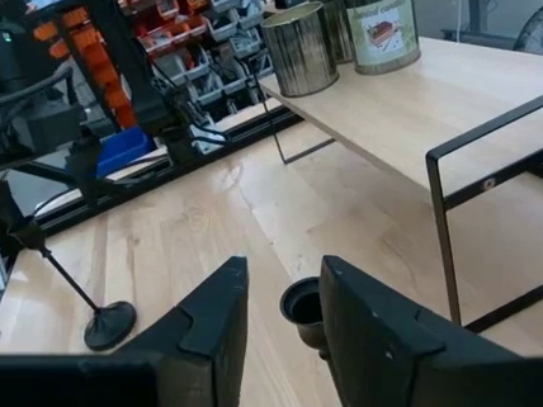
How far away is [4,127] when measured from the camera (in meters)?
0.36

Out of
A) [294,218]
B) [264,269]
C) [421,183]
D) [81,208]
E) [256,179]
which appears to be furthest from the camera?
[81,208]

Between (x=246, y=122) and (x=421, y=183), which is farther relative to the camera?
(x=246, y=122)

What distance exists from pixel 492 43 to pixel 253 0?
1725mm

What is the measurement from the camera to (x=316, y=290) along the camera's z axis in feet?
0.72

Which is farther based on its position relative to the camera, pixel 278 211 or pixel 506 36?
pixel 506 36

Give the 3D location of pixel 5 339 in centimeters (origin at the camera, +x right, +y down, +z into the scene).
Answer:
(-36.9, 18.9, 54.1)

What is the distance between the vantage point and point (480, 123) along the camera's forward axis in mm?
335

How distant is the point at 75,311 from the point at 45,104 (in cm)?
29.9

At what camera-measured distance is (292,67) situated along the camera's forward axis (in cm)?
48.7

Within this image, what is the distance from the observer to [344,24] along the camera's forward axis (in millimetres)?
518

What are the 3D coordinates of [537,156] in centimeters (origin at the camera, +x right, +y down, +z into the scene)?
(17.8, -3.2, 28.7)

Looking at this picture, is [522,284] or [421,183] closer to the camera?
[421,183]

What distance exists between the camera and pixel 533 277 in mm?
380

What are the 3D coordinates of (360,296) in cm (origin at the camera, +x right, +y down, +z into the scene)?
(1.7, 1.8, 7.9)

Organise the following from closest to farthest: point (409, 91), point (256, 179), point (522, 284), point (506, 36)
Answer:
1. point (522, 284)
2. point (409, 91)
3. point (256, 179)
4. point (506, 36)

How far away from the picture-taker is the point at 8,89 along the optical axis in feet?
1.22

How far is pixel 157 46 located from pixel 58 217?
5.506 ft

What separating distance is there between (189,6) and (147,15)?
230mm

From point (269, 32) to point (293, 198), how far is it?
232 mm

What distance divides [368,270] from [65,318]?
40.2 centimetres

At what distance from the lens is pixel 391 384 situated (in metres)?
0.07

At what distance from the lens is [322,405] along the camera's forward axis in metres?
0.34
